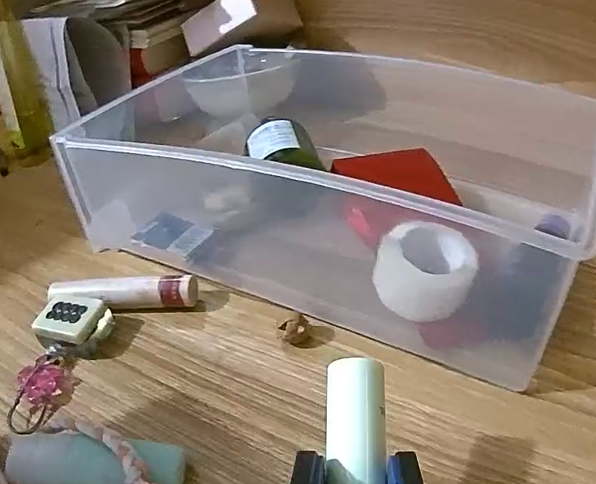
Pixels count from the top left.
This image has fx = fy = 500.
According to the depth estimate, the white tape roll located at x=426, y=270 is 16.5 cm from the camera.
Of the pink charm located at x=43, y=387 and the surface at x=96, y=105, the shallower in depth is the pink charm located at x=43, y=387.
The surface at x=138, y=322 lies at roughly 23.4 cm from the camera.
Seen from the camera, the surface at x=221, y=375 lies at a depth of 19.9 cm.
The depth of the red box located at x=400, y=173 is 26.7 cm.
